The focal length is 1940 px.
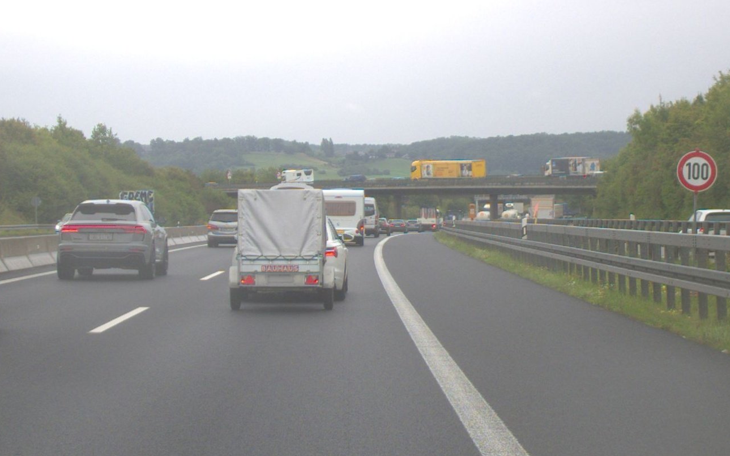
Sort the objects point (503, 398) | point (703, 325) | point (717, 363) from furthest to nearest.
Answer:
point (703, 325)
point (717, 363)
point (503, 398)

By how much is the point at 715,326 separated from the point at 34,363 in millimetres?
10681

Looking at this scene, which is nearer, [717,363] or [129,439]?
[129,439]

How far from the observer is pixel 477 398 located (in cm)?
1554

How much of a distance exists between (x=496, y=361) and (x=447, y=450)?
698cm

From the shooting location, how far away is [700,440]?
12.8 m

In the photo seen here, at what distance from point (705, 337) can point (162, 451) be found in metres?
12.5

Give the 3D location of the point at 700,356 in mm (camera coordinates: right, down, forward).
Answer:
(3477, 1316, 20162)

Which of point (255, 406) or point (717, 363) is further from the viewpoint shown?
point (717, 363)

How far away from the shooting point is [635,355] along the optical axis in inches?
795

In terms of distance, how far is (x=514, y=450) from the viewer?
482 inches

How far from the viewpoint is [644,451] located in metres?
12.2

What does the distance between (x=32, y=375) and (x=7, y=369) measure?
424 mm

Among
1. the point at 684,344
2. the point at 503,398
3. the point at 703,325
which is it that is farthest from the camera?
the point at 703,325

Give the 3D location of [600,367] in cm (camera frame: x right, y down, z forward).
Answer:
(226, 133, 1867)

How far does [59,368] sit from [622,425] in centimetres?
664

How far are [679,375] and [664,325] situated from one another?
8124mm

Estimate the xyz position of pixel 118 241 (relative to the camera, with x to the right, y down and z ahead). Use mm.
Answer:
(-5096, 275, 39949)

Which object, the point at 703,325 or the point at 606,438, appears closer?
the point at 606,438

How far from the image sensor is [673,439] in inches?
507

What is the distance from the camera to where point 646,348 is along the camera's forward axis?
2100cm

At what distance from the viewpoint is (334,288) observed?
91.0 feet

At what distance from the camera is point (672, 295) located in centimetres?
3063
